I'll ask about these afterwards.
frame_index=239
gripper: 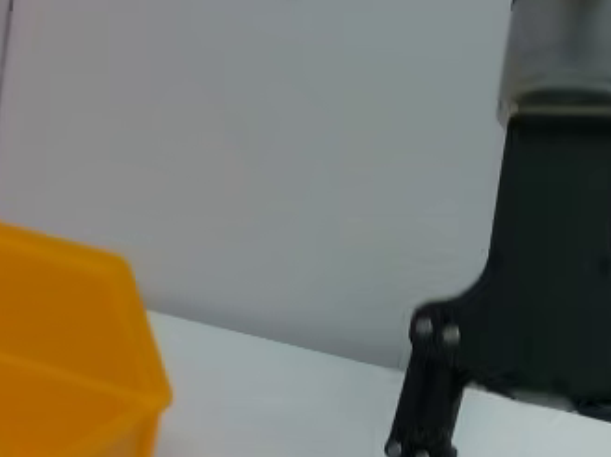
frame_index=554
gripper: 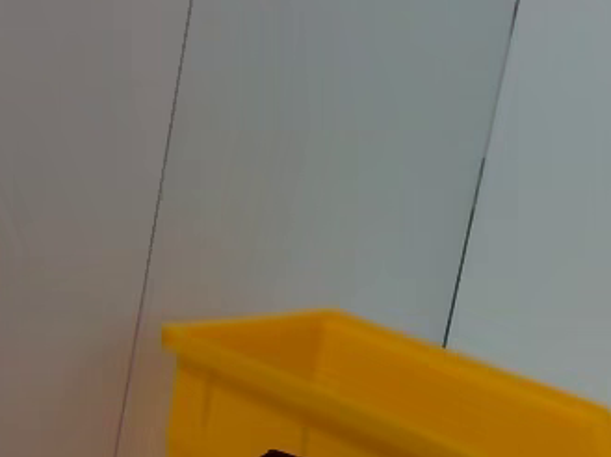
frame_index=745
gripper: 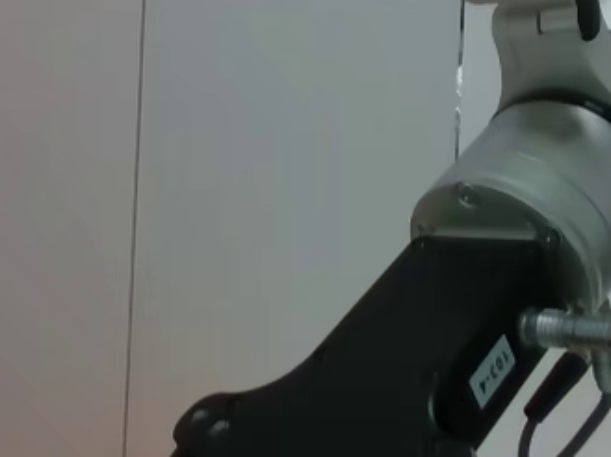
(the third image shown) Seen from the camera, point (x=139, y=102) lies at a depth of 26 in.
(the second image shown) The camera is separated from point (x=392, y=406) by 25 in.
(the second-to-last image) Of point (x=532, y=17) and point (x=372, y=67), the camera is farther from point (x=532, y=17).
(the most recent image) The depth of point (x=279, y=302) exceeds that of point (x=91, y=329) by 6 in.
